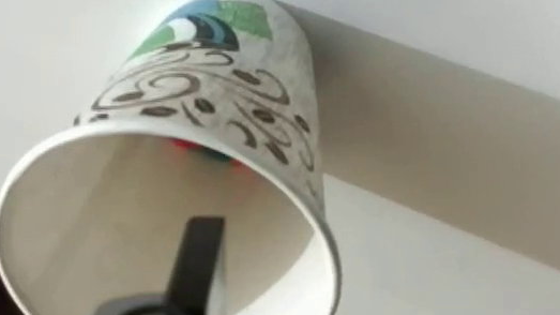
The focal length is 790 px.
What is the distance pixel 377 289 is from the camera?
1.131 ft

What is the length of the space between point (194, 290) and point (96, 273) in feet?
0.362

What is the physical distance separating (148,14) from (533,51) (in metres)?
0.137

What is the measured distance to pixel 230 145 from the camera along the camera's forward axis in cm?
17.6

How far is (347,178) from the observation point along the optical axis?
0.312m

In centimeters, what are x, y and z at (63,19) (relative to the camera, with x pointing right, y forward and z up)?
(-7.8, 28.6, 5.0)

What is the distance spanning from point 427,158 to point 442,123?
0.054ft

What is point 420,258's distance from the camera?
1.091ft

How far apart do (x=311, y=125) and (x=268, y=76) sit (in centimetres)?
1.8

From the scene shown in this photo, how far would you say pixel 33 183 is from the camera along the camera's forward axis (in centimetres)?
20.4

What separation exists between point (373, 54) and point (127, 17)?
0.089 metres

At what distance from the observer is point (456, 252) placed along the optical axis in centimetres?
32.8

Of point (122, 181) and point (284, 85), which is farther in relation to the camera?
point (122, 181)

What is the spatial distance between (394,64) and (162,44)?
92mm

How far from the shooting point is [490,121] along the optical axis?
292 millimetres

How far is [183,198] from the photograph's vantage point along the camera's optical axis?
26.4 cm

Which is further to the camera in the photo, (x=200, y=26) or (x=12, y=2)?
(x=12, y=2)

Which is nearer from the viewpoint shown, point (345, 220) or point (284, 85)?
point (284, 85)

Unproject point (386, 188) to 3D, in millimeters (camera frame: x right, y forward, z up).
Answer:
(42, 313, -12)

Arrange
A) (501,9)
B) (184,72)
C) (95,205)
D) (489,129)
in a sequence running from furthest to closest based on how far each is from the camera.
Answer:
(489,129) → (501,9) → (95,205) → (184,72)

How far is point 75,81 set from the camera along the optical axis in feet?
0.983

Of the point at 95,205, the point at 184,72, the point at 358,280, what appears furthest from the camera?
the point at 358,280

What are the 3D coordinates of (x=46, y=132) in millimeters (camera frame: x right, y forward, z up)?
(-93, 314, 10)
